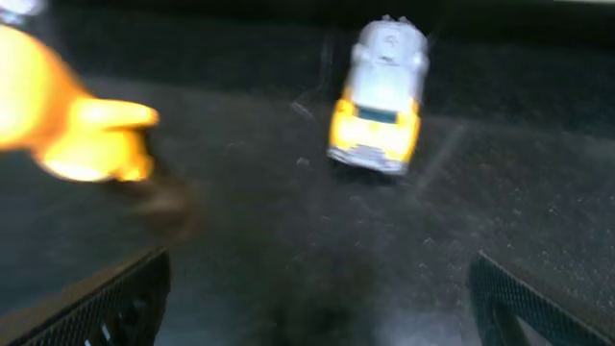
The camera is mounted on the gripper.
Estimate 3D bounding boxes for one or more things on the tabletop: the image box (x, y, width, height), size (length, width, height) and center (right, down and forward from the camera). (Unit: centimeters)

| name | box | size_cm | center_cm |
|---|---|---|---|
| yellow and white toy car | [328, 16, 101, 159] | [10.1, 6.2, 7.2] | [5.7, -5.4, 24.6] |

